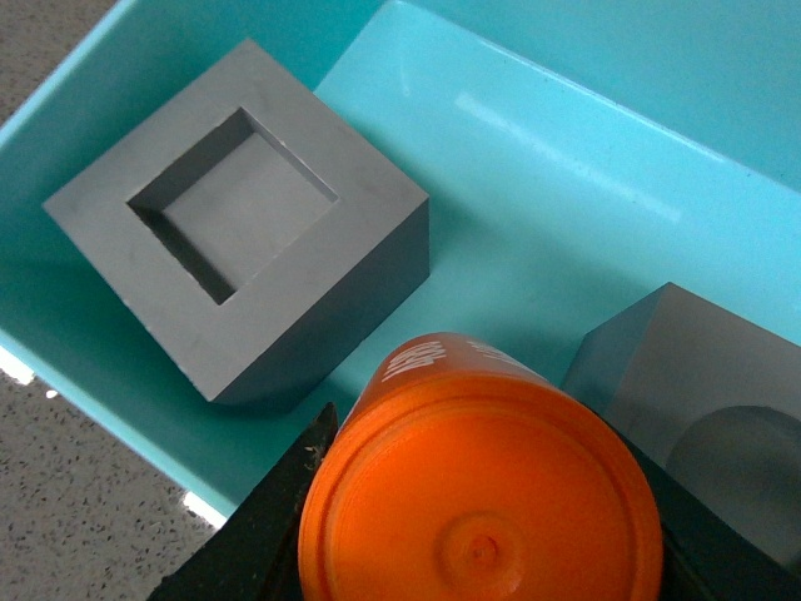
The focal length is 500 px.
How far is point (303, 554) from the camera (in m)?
0.063
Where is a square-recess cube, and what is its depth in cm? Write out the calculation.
Position in the image: (257, 234)
Edge pixels: (144, 324), (363, 139)
Size in pixels = √((363 − 144)² + (324 − 139)²) = 287 px
Physical size ≈ 8.9 cm
Depth = focal length × physical size / size in pixels = 500 × 8.9 / 287 = 15.5 cm
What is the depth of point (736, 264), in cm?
22.4
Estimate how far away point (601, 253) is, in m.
0.228
